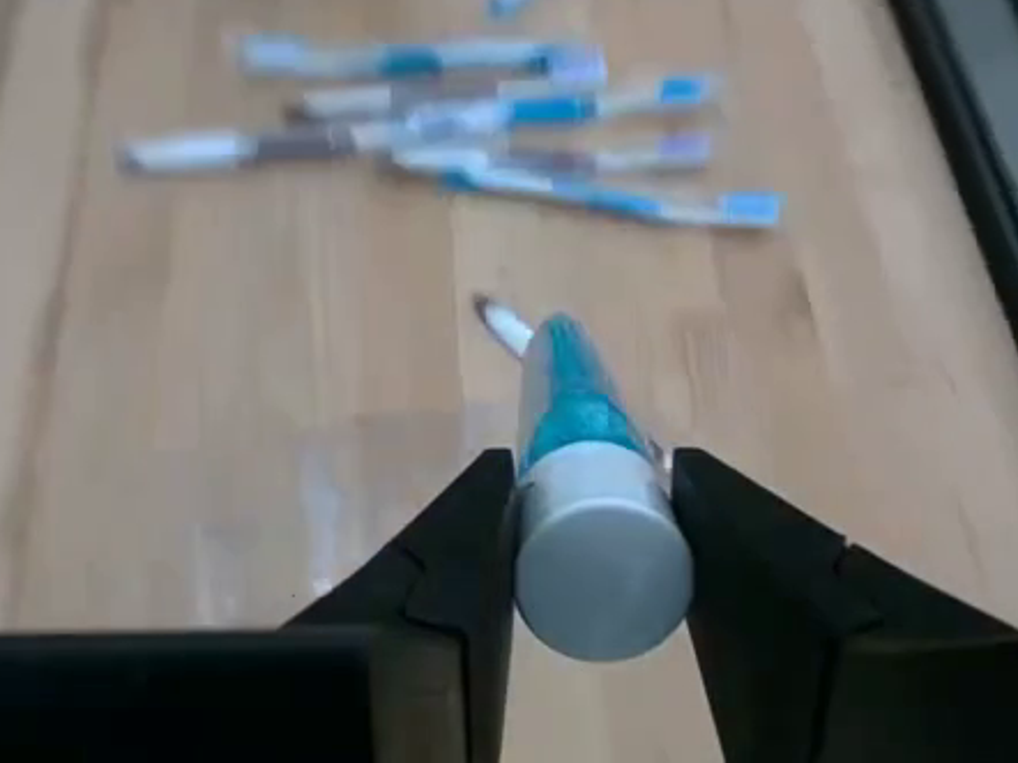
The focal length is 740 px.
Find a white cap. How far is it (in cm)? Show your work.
Location: (604, 552)
Edges: (604, 443), (604, 660)
Span in pixels = 660 − 443 = 217 px
Actual span ≈ 2.6 cm
Distance = focal length × actual span / span in pixels = 740 × 2.6 / 217 = 8.9 cm
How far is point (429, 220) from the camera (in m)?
0.386
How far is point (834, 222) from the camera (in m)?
0.416
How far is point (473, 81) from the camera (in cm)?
42.3
